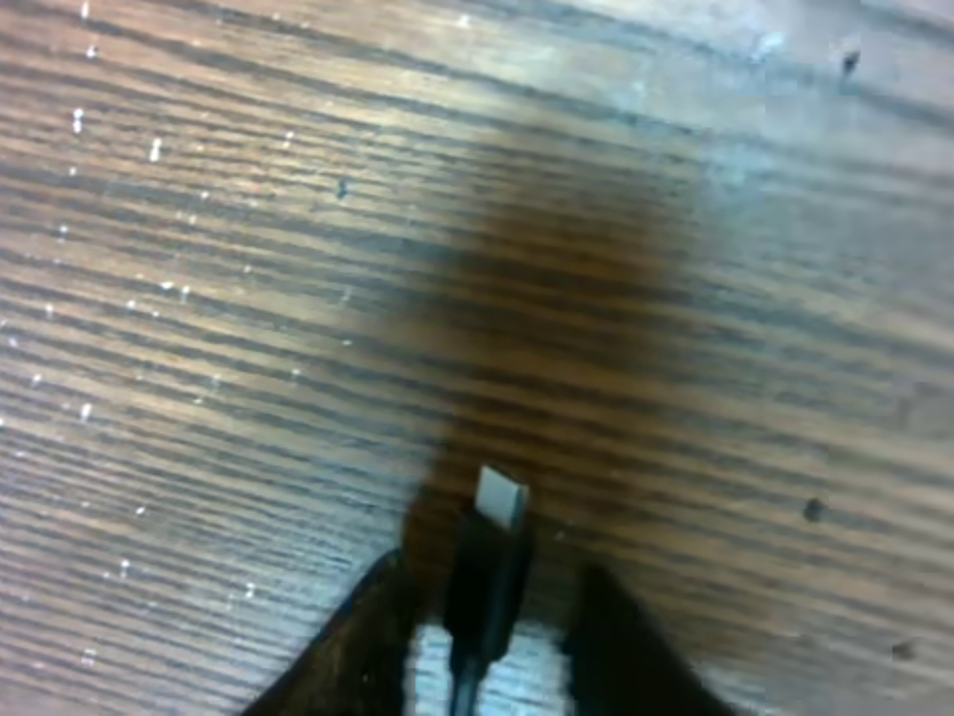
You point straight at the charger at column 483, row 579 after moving 0.3 centimeters left and 0.0 centimeters up.
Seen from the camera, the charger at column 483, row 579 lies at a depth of 9.7 centimeters.
